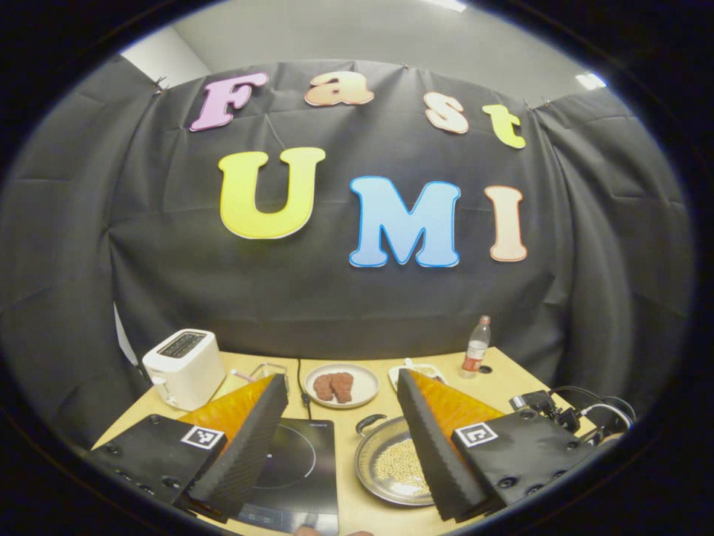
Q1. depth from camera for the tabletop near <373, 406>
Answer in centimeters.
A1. 52.6 cm

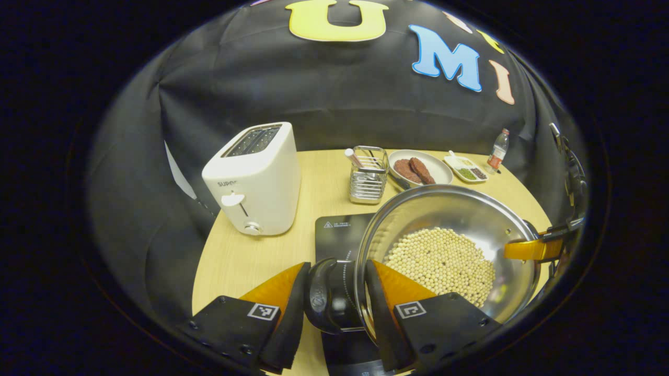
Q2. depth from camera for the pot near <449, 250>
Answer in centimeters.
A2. 18.2 cm

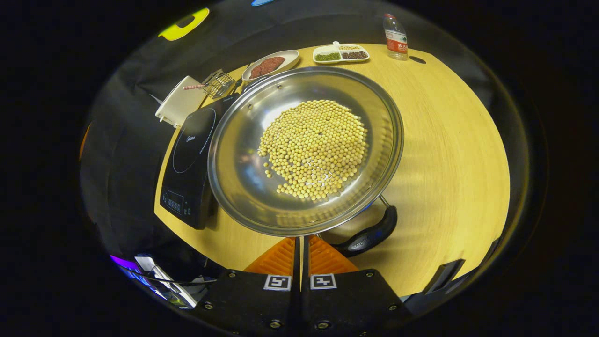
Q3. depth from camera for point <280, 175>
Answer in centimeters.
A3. 21.4 cm

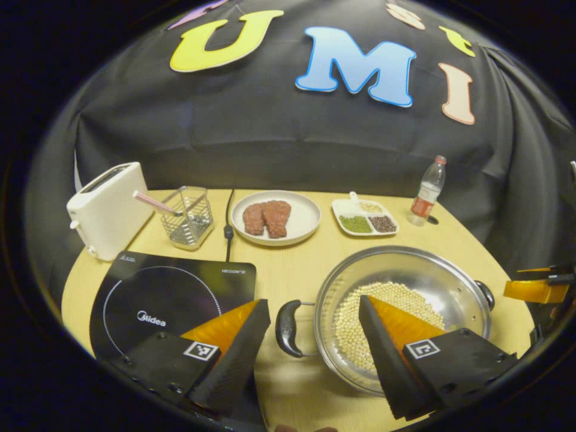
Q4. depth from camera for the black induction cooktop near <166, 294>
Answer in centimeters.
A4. 20.7 cm

